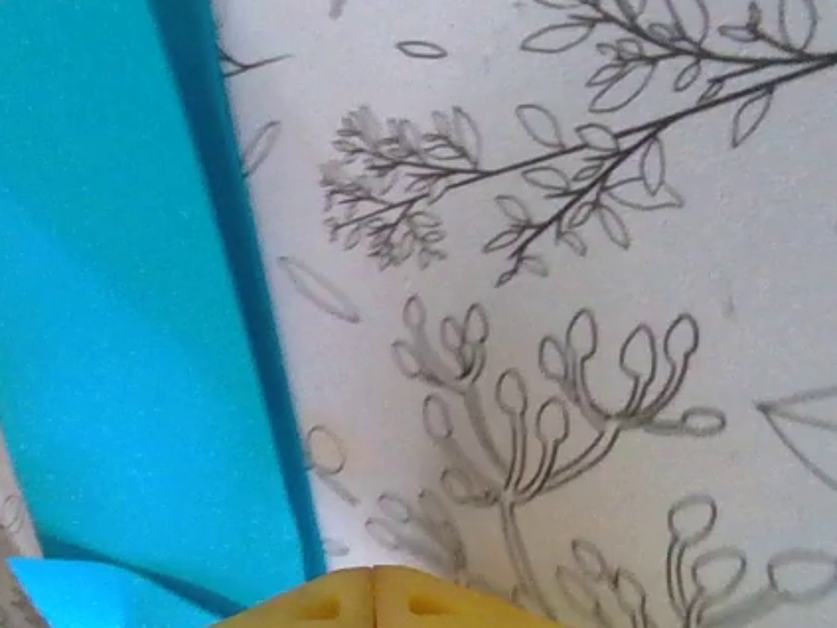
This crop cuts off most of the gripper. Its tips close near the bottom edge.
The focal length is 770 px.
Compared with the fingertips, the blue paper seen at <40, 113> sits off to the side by fifty-two millimetres to the left.
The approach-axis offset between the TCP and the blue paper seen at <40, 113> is fifty-three millimetres.
